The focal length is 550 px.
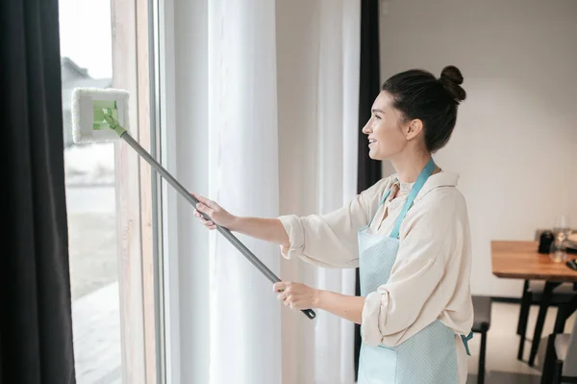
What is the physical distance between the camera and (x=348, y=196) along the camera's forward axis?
261 cm

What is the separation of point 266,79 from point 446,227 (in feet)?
2.01

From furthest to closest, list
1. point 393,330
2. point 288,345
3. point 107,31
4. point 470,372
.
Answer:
point 470,372
point 288,345
point 107,31
point 393,330

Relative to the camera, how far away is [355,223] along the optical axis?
5.16ft

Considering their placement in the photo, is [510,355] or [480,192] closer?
[510,355]

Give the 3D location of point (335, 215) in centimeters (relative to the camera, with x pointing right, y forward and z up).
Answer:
(13, 158, -7)

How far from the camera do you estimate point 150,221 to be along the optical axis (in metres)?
1.63

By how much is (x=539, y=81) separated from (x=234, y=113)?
3576 mm

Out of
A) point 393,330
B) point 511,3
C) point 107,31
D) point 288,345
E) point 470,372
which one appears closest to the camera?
point 393,330

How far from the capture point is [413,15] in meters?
4.42

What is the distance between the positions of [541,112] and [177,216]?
357 centimetres

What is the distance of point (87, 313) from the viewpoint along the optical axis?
1452 millimetres

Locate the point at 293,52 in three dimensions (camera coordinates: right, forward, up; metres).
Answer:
(0.02, 2.19, 0.55)

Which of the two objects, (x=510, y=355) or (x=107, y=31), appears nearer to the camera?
(x=107, y=31)

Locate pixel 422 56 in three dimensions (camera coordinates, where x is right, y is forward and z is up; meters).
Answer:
(1.08, 4.43, 1.09)

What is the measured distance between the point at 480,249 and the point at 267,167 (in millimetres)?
3388

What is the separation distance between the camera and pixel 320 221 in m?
1.56

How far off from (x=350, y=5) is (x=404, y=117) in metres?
1.38

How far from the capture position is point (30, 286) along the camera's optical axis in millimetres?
738

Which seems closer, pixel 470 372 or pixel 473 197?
pixel 470 372

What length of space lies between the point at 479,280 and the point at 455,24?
2.06 m

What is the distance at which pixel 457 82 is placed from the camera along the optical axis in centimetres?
138

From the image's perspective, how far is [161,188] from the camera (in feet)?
5.32
